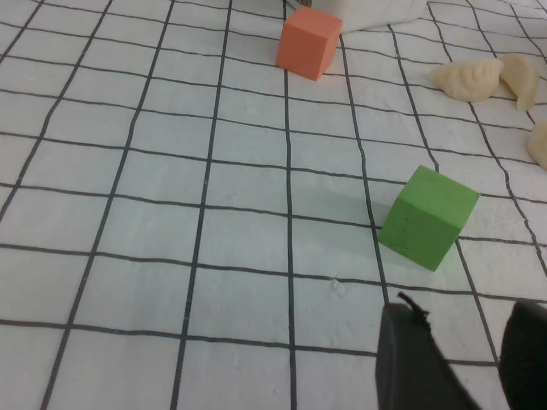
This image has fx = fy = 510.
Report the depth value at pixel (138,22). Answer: The camera is 15.8 inches from pixel (138,22).
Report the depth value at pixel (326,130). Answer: The camera is 13.5 inches from pixel (326,130).
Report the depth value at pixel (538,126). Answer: The camera is 14.5 inches from pixel (538,126).
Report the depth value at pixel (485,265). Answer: The camera is 11.0 inches from pixel (485,265).
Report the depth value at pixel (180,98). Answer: The camera is 13.4 inches from pixel (180,98).
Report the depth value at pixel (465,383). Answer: The camera is 8.9 inches from pixel (465,383).
